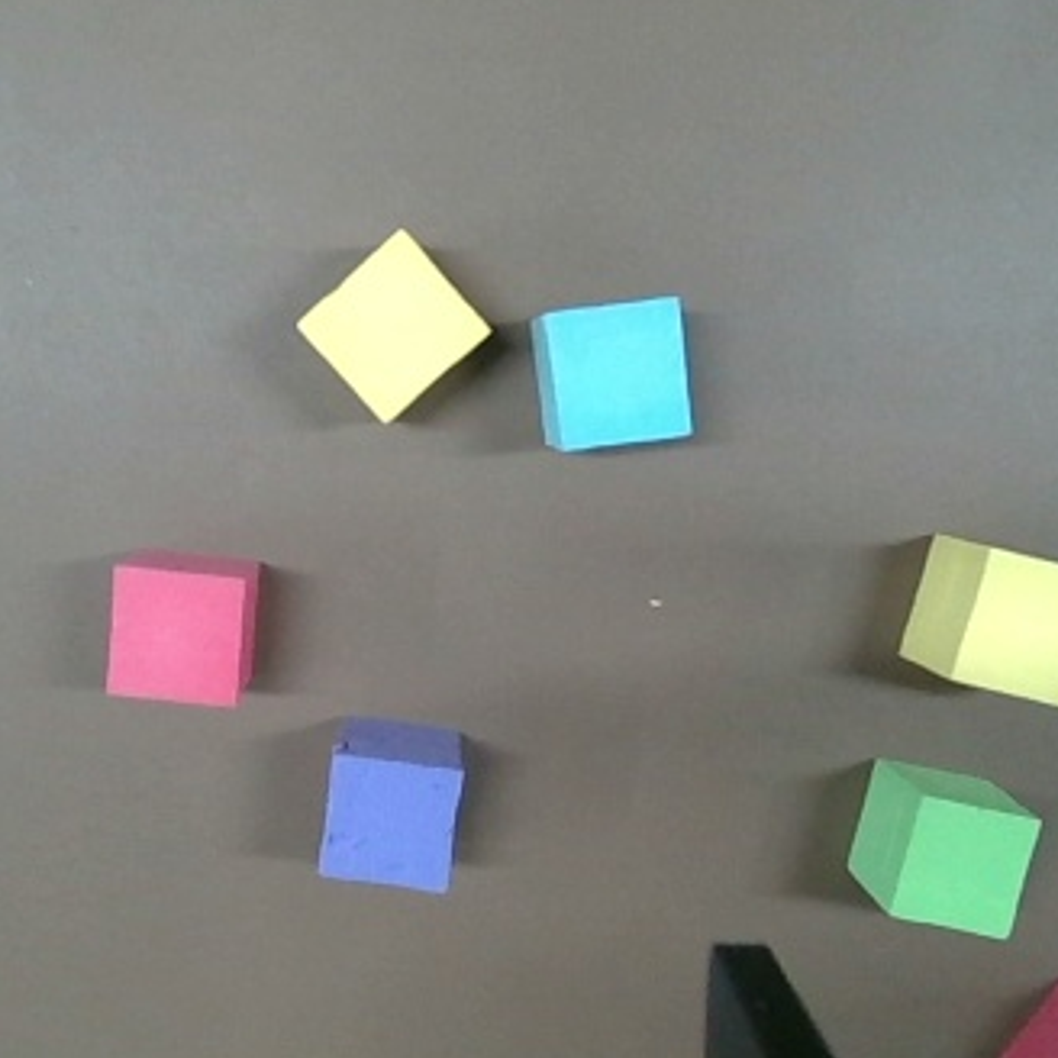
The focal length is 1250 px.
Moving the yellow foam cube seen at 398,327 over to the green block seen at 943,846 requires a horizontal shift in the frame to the right.
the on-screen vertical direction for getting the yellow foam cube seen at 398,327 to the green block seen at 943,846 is down
